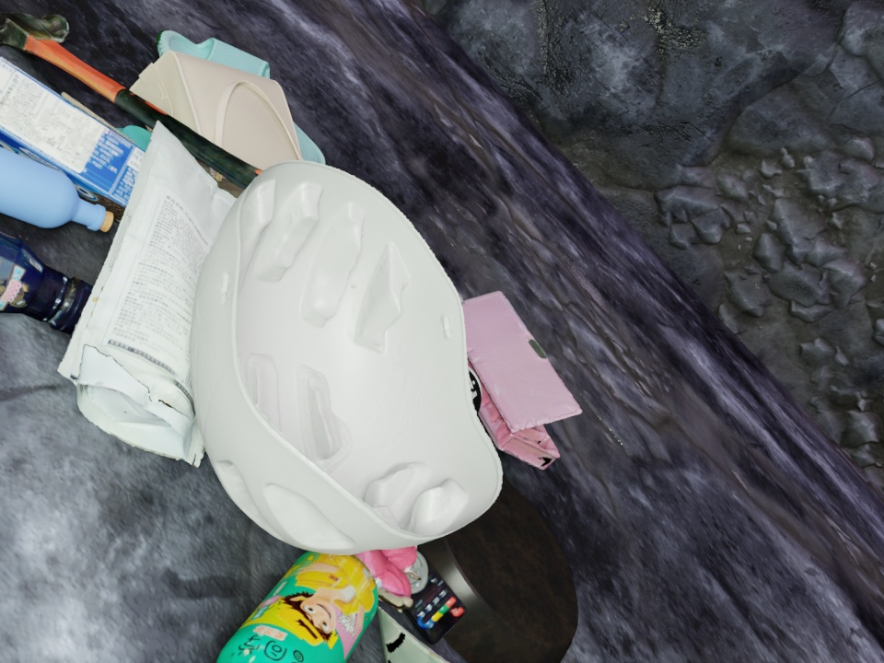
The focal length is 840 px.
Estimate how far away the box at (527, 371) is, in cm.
99.6
